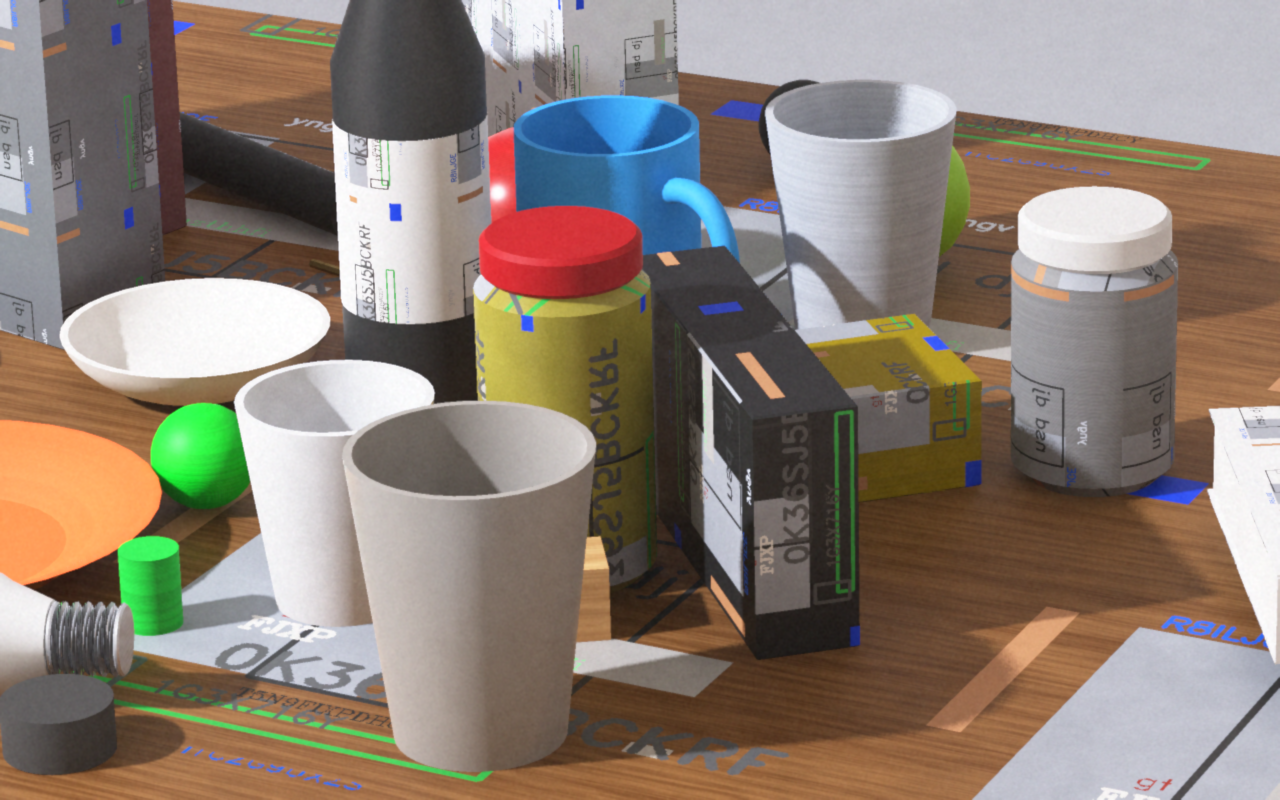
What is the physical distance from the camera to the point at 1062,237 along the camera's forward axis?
1788 millimetres

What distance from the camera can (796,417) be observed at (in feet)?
5.482

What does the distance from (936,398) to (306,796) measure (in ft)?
1.078

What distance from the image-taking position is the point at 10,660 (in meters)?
1.662

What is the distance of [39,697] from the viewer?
1645 mm

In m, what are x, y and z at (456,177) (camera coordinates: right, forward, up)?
(-0.071, 1.881, 0.086)

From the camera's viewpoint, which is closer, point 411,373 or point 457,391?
point 411,373

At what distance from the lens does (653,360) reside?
1795 mm

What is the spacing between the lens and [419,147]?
6.137 ft

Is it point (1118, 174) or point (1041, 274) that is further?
point (1118, 174)

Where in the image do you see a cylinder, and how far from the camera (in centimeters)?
(151,584), 172.6 centimeters

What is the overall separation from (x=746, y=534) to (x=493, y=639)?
12.8 centimetres

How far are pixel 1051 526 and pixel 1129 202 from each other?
0.409 ft

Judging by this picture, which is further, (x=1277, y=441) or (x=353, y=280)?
(x=353, y=280)

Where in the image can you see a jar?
[578, 354]

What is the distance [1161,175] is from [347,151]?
43.4 centimetres

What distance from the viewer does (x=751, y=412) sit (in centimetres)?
167.1

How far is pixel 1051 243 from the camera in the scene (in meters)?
1.791

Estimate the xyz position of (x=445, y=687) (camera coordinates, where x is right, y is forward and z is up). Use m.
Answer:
(-0.064, 1.613, -0.095)
